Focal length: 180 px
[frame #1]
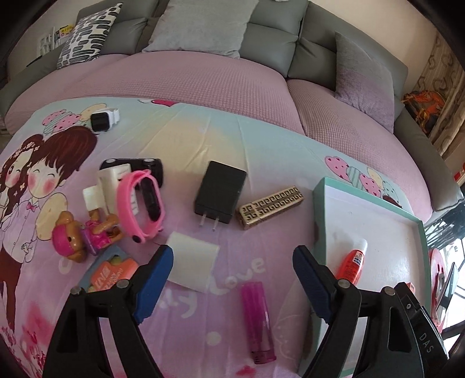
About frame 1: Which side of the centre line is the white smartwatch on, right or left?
left
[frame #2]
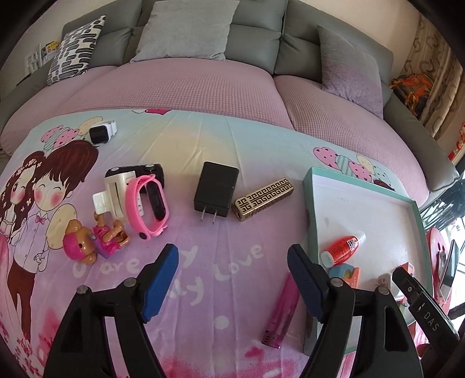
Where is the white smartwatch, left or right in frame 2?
left
